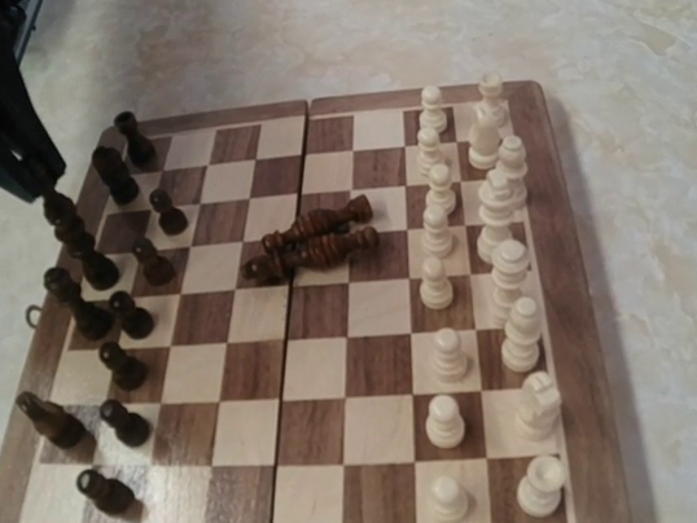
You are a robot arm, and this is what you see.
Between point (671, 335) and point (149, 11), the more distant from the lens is point (149, 11).
